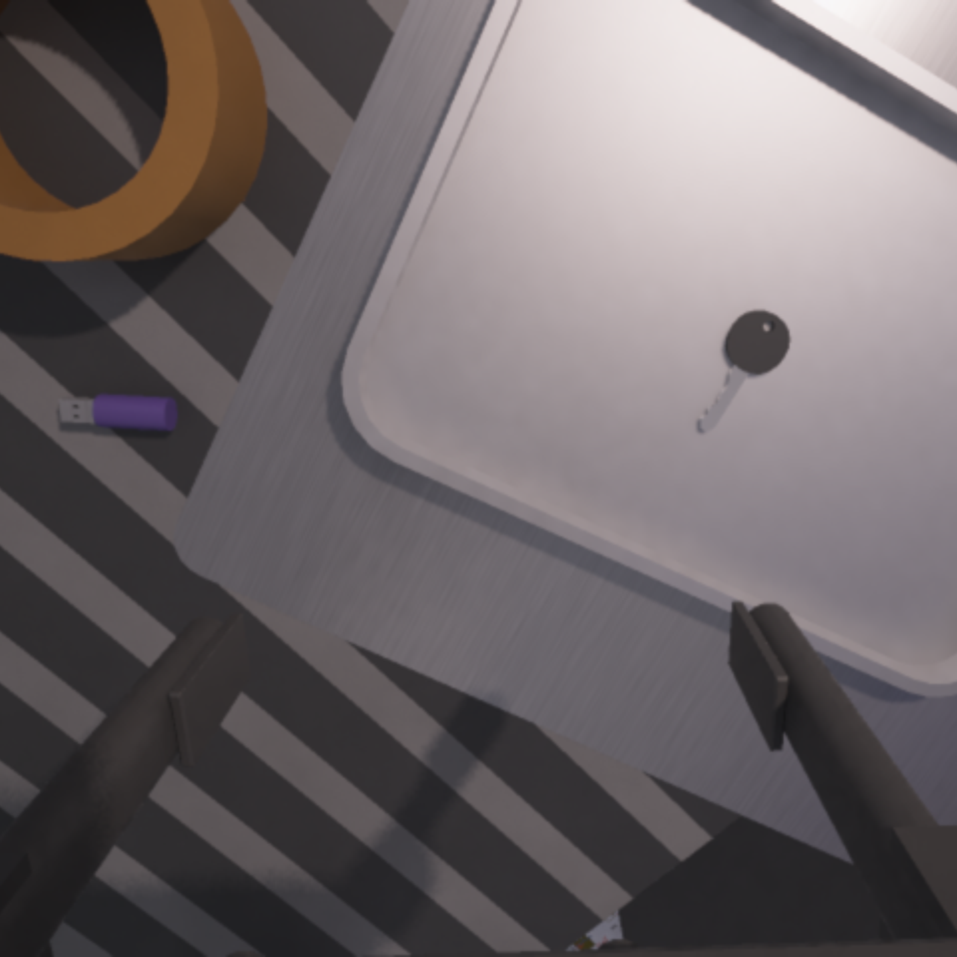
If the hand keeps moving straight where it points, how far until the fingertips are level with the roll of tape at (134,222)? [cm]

Approx. 8.0 cm.

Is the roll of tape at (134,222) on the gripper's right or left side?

Left!

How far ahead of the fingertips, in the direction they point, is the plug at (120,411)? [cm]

Looks like 11.5 cm.

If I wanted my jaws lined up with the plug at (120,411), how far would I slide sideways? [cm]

13.3 cm to the left, approximately.

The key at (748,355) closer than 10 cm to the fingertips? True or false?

False.

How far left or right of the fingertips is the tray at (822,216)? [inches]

4.5 in to the right.

